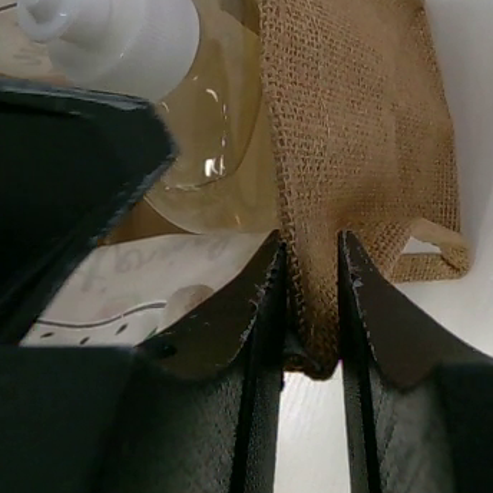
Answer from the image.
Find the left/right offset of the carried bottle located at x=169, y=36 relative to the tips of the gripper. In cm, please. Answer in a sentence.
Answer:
Laterally, the carried bottle located at x=169, y=36 lies away from the gripper tips by 3.0 centimeters to the left.
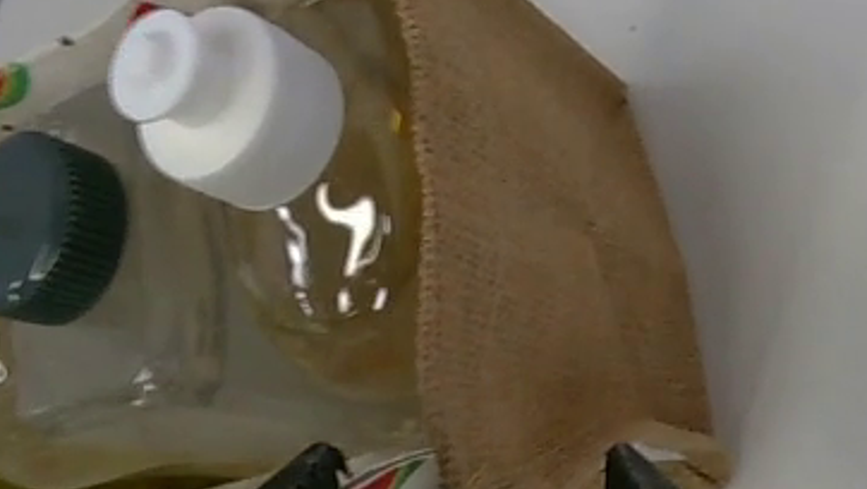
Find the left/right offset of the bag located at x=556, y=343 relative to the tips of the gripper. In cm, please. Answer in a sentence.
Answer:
Laterally, the bag located at x=556, y=343 lies away from the gripper tips by 1.8 centimeters to the right.
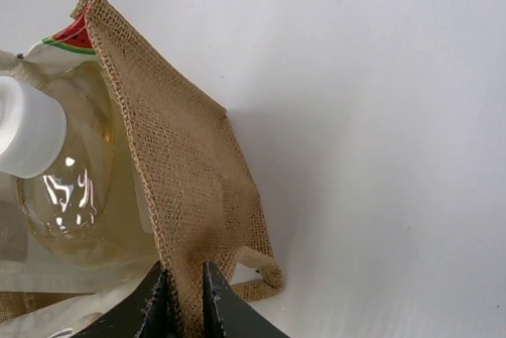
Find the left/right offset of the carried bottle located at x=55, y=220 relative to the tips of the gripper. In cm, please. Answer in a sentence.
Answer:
Laterally, the carried bottle located at x=55, y=220 lies away from the gripper tips by 4.8 centimeters to the left.
